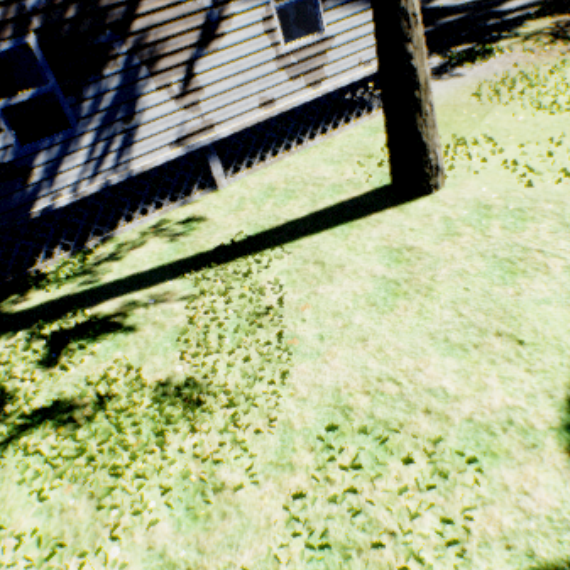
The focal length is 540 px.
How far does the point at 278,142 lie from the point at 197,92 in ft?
9.01

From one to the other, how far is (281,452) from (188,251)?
4633mm

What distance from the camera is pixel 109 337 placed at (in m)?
7.41

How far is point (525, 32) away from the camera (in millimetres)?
14045

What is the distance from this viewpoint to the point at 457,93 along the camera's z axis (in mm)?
11643

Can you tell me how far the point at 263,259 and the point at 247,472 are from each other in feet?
12.1

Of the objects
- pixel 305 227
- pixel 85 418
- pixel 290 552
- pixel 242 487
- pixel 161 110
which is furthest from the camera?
pixel 161 110

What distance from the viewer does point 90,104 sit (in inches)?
355

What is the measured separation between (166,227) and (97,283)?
171cm

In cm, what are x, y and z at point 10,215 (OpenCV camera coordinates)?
(-455, -117, 918)

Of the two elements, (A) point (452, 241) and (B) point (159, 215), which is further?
(B) point (159, 215)

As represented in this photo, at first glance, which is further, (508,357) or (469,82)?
(469,82)

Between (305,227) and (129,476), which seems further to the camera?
(305,227)

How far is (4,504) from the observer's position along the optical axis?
559 centimetres

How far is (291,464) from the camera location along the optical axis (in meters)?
5.02

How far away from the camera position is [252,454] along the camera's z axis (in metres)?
5.17

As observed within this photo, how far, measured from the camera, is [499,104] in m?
10.6

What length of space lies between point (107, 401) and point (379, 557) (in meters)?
3.55

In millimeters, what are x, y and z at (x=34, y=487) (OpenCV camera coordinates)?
(-2526, 2047, 5662)

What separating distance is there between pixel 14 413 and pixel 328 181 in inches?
240

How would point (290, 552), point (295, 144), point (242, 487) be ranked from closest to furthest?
point (290, 552) → point (242, 487) → point (295, 144)

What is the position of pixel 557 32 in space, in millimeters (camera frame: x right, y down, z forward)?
(6797, -6292, 13029)

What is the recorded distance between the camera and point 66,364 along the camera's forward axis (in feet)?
23.6
